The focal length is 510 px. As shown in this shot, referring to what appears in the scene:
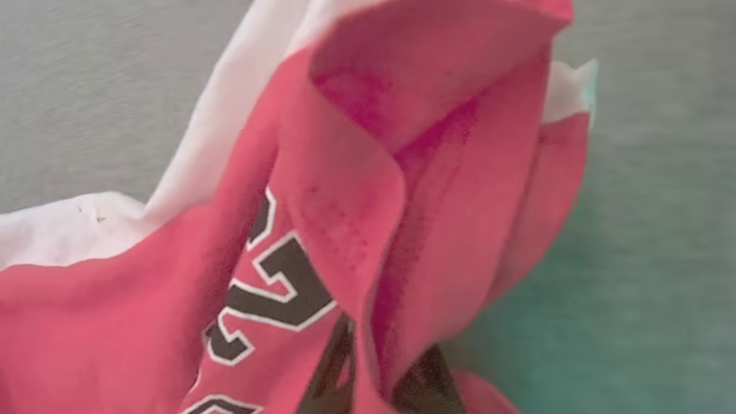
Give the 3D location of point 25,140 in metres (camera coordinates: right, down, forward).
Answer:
(-0.168, -0.032, 0.257)

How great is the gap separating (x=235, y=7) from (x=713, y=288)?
7.75 inches

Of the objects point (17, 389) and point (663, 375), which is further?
point (17, 389)

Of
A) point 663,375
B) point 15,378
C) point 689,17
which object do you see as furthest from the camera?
point 15,378

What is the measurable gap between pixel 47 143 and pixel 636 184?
0.823 ft

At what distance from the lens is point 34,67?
10.80 inches

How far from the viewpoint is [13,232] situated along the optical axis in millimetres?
198

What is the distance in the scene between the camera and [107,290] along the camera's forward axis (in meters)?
0.17

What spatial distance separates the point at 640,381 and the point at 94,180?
0.725 feet

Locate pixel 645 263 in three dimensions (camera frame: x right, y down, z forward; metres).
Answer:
(0.073, 0.015, 0.133)

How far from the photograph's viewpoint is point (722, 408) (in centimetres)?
11.8

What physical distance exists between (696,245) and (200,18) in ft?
0.67

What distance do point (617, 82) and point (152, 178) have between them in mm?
170

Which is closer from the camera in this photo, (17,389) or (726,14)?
(726,14)

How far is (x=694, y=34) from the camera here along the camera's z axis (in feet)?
0.47

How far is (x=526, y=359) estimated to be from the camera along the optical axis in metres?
0.14

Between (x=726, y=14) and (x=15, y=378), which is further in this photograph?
(x=15, y=378)

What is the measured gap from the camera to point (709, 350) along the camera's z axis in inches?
4.82

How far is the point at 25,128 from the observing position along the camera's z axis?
0.26 meters

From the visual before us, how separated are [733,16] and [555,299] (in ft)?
0.29

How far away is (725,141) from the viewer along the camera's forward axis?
0.13 m

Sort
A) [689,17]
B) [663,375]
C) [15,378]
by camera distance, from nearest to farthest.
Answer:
[663,375] → [689,17] → [15,378]

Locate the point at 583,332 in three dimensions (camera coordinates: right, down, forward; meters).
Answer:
(0.058, 0.034, 0.135)
